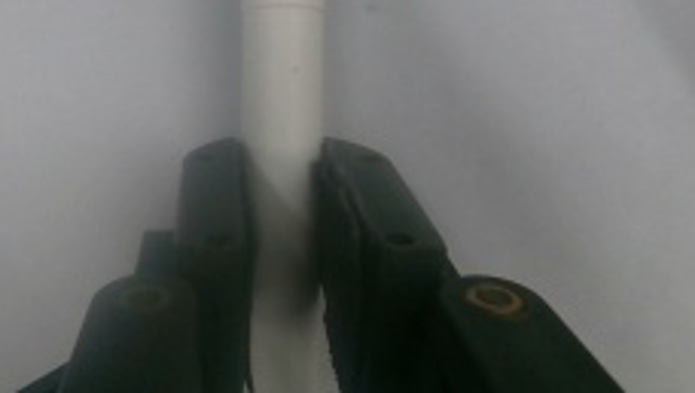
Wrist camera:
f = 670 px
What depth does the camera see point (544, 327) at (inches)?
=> 2.7 in, roughly.
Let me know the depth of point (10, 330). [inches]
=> Maybe 4.1 in.
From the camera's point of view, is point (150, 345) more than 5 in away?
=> no
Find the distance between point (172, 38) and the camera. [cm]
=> That's 11.0 cm.
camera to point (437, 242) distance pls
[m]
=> Roughly 0.076 m from the viewpoint.
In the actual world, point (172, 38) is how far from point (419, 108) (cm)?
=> It comes to 4.5 cm.
